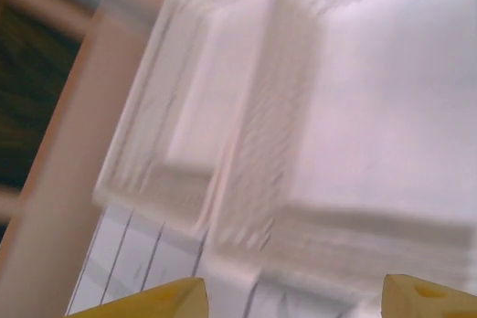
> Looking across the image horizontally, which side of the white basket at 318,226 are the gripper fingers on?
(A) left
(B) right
(A) left
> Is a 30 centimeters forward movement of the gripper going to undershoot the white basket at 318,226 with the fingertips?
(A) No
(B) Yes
(A) No
